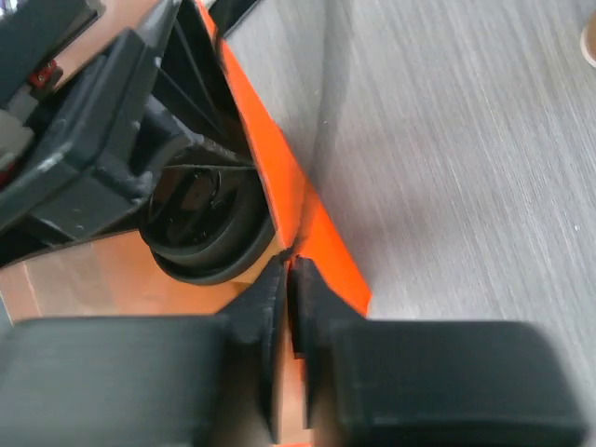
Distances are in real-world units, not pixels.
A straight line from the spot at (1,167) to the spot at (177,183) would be 12.5 cm long.
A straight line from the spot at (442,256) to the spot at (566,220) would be 11.9 cm long.
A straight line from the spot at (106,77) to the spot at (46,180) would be 2.6 cm long.
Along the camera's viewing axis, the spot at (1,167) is 6.9 cm out.
